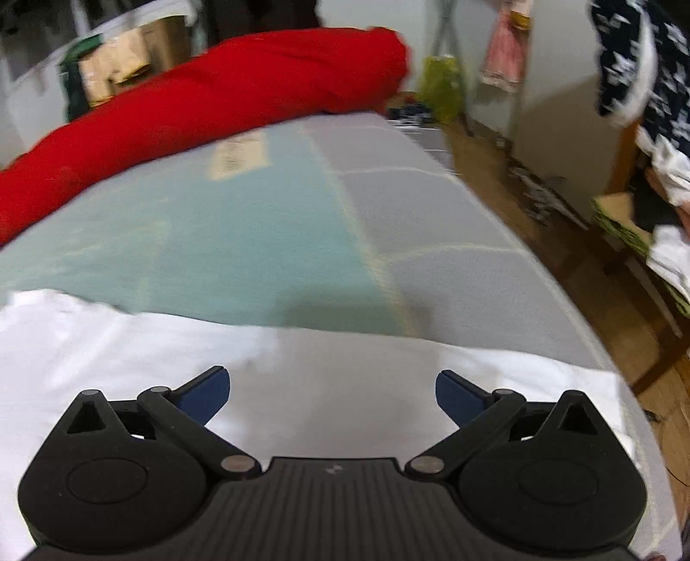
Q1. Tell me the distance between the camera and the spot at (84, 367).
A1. 19.3cm

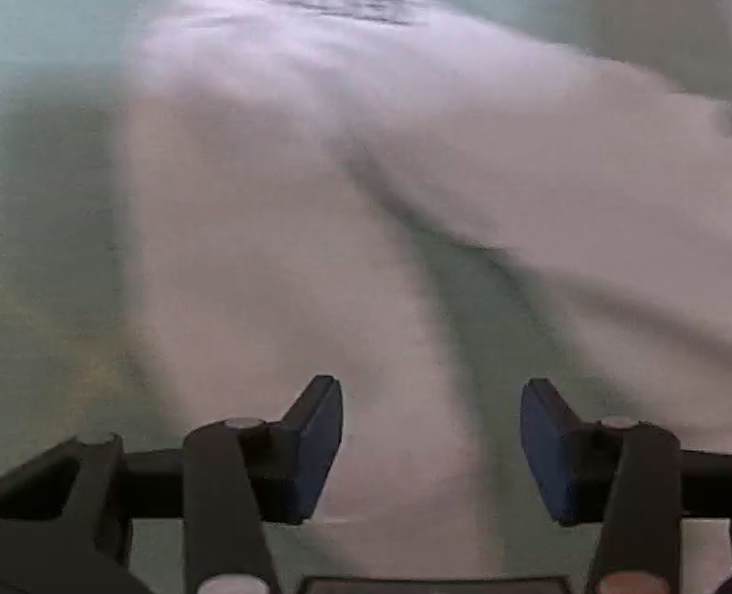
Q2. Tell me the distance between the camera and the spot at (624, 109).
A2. 39.4cm

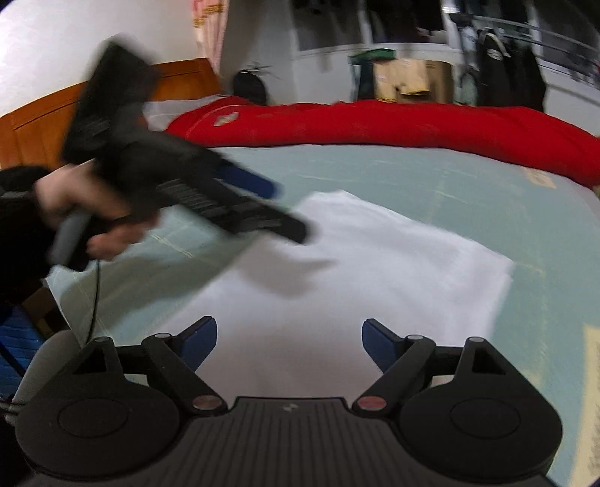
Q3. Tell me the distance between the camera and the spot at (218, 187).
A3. 16.7cm

